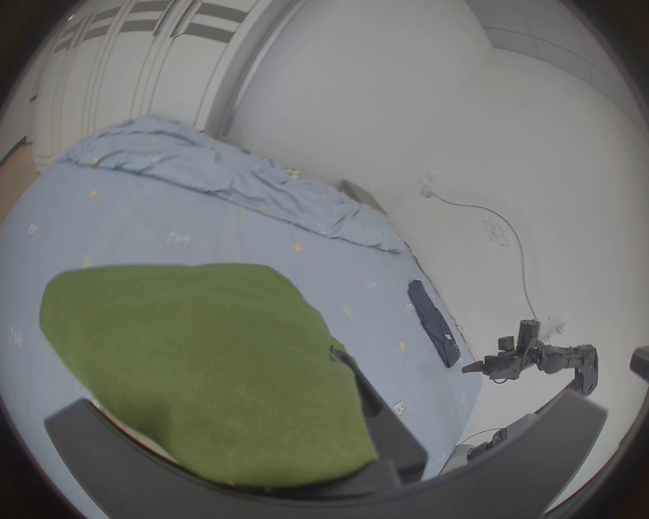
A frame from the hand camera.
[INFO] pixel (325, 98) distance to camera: 41.9 inches.
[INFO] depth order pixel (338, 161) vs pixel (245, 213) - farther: Pixel (338, 161).
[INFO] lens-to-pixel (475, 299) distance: 34.3 inches.
